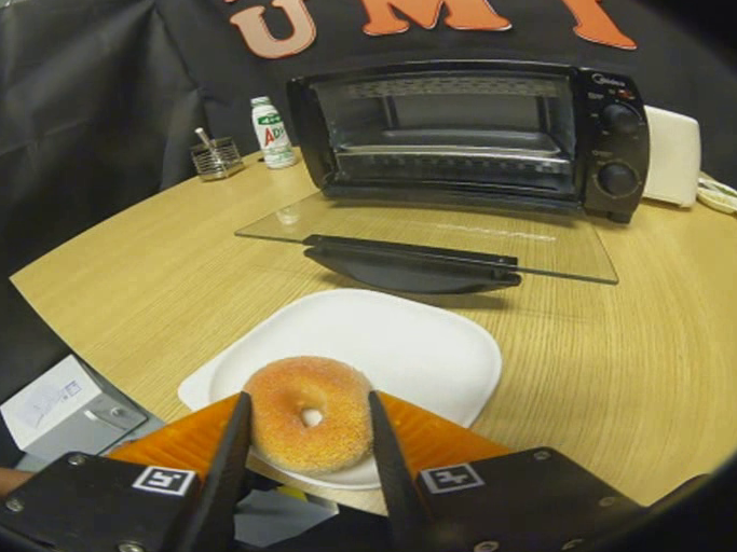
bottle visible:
Yes
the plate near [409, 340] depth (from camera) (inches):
8
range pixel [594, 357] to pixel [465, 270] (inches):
4
